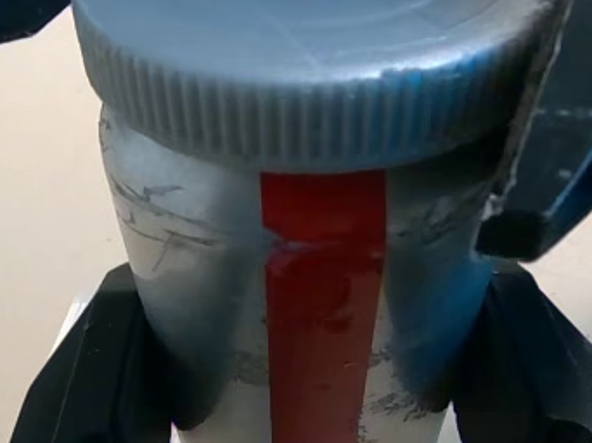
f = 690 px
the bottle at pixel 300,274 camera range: 8.2 centimetres
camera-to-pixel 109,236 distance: 33.8 centimetres
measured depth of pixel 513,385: 9.5 centimetres
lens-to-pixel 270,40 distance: 7.0 centimetres
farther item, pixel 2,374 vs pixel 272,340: Pixel 2,374
